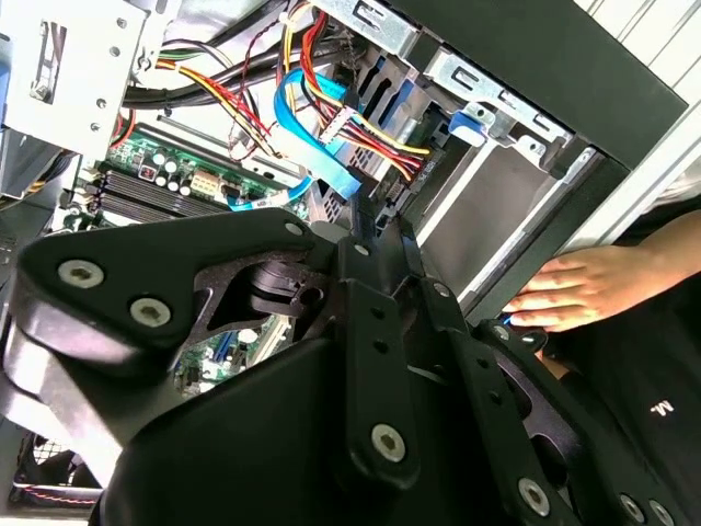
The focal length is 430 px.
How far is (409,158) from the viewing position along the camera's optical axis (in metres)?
0.21

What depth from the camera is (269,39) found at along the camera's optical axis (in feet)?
0.97

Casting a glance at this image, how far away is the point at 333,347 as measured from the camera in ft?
0.29

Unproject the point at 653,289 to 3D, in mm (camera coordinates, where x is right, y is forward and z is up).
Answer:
(338, 476, -32)

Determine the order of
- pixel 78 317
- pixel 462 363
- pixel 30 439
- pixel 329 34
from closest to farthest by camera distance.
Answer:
1. pixel 78 317
2. pixel 462 363
3. pixel 329 34
4. pixel 30 439

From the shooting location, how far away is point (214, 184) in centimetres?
34.0

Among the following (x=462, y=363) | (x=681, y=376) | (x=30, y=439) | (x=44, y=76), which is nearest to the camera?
(x=462, y=363)

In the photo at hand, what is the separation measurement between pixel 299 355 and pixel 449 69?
140 millimetres

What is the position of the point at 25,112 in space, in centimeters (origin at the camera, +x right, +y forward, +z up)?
(-12.0, 15.9, 5.5)

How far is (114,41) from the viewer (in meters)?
0.15

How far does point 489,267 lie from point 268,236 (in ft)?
0.56

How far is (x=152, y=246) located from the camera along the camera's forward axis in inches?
3.23

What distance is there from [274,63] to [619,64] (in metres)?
0.18

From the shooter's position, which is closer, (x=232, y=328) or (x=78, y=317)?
(x=78, y=317)

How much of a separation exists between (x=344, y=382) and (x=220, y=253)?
1.48 inches

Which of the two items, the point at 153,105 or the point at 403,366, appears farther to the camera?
the point at 153,105

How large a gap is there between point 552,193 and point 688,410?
0.52 meters

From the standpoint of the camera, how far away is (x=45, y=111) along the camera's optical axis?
6.28 inches

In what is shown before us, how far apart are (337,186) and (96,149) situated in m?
0.10

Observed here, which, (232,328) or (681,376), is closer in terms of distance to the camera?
(232,328)

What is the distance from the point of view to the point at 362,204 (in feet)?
0.50

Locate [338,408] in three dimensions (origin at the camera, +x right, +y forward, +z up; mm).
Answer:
(-2, 70, -24)

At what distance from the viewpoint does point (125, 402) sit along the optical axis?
0.07 m
